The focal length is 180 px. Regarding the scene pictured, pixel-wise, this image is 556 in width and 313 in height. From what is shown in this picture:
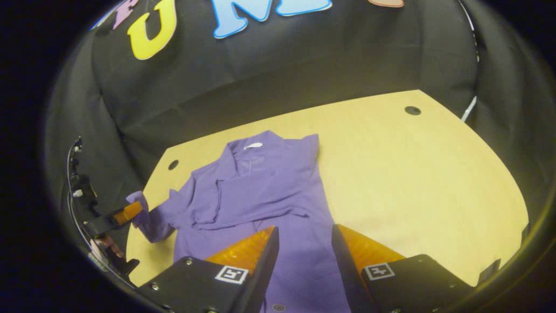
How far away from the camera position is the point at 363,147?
374mm

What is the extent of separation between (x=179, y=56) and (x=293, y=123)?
1.622 ft

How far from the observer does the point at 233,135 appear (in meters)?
0.607

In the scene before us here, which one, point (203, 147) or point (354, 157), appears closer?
point (354, 157)

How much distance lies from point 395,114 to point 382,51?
252mm

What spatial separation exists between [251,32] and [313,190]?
49.8cm

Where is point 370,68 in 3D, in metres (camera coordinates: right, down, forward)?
(0.297, -0.335, 0.446)

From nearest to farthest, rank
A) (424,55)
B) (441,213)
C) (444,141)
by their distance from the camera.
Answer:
(441,213) < (444,141) < (424,55)

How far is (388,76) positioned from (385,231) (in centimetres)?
56.7

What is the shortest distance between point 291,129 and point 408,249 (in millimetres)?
459

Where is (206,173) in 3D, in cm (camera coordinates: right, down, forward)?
(-21.1, 5.7, 47.5)

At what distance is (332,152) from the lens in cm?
39.7

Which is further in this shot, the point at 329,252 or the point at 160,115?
the point at 160,115

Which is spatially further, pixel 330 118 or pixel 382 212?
pixel 330 118

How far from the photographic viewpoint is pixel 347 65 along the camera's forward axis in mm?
446

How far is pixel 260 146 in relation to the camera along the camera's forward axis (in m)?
0.483

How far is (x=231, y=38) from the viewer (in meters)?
0.389

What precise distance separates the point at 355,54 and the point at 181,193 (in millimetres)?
704

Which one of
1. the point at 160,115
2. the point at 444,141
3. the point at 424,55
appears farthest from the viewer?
the point at 160,115

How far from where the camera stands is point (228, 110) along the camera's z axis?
59.6 cm

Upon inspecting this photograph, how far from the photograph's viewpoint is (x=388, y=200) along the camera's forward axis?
258 mm

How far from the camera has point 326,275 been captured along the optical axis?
19.7 centimetres

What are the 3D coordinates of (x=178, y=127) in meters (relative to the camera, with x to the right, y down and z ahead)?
(-0.443, -0.136, 0.666)
